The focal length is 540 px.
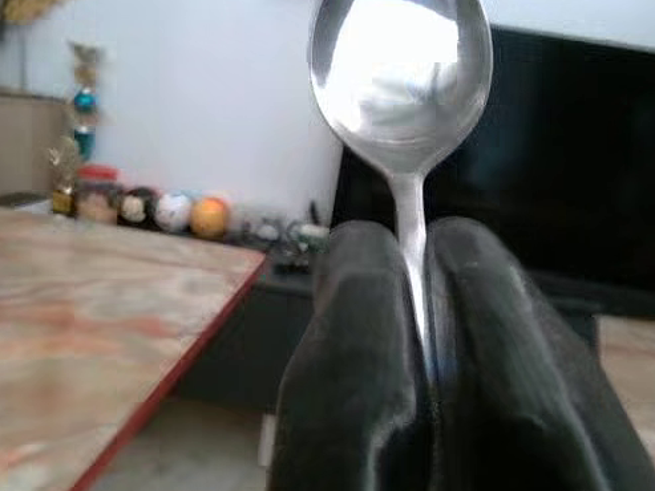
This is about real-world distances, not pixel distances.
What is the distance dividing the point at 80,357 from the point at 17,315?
0.12 m

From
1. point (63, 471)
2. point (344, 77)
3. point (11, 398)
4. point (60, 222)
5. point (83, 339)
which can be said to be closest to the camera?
point (344, 77)

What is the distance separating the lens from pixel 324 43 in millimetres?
118

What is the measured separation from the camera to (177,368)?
505 millimetres

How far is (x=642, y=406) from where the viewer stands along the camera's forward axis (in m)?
0.56

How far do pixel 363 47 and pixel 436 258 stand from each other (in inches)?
2.26

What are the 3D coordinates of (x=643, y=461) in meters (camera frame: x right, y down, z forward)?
(0.038, 0.026, 0.064)

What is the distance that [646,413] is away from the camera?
0.55m

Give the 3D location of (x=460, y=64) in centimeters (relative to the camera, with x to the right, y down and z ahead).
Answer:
(2.9, -4.0, 11.7)

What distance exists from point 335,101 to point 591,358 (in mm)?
74

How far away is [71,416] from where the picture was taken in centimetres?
40.2

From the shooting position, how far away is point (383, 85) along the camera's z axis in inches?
4.58

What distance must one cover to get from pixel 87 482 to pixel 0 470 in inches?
2.09

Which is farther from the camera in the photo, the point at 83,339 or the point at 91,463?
the point at 83,339

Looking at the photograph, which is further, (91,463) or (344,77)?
(91,463)

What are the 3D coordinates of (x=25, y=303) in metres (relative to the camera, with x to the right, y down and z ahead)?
(-0.331, 0.063, 0.580)

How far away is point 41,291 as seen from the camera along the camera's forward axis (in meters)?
0.62

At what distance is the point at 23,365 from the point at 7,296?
16.4 cm

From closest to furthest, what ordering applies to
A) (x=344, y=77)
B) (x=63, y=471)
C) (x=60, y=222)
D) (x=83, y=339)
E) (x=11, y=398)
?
(x=344, y=77) < (x=63, y=471) < (x=11, y=398) < (x=83, y=339) < (x=60, y=222)

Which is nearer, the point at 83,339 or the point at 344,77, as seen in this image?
the point at 344,77

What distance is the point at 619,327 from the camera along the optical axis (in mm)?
841

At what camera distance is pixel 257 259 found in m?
0.88

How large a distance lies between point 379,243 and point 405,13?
0.06 meters
